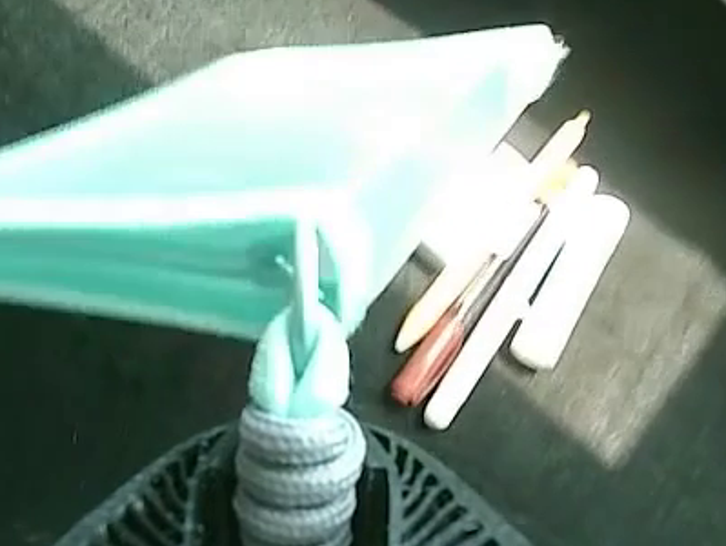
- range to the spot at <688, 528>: 36.2 centimetres
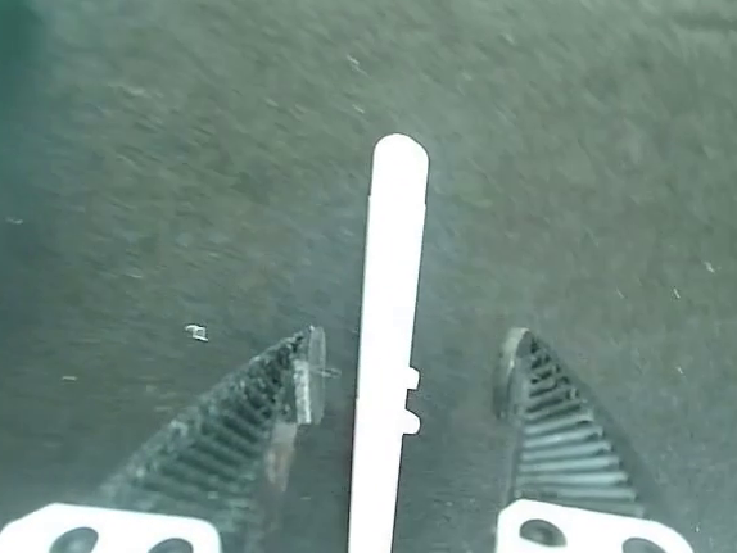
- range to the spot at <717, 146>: 14.9 centimetres
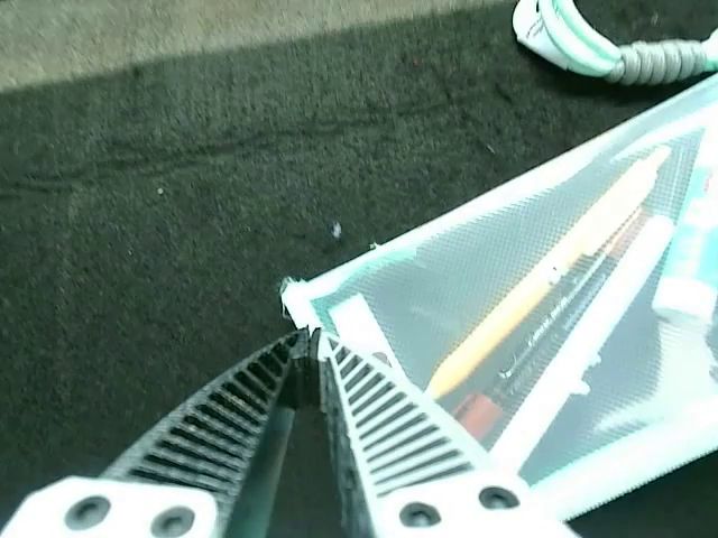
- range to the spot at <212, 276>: 21.1 centimetres
